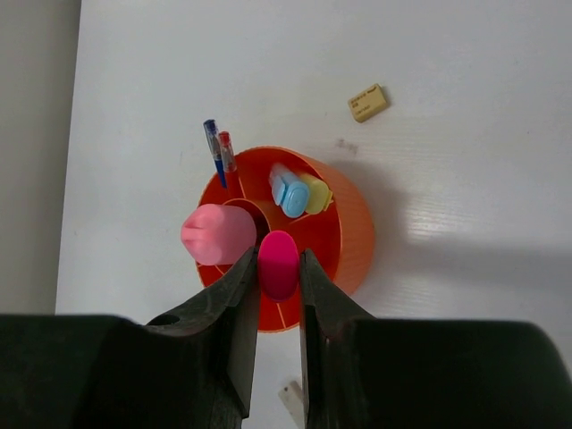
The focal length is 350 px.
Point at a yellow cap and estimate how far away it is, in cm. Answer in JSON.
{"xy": [320, 194], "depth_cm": 22.9}
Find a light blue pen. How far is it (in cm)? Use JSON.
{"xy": [211, 131], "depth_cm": 26.9}
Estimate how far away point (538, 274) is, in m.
0.26
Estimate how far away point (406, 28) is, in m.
0.32
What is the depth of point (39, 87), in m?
0.63
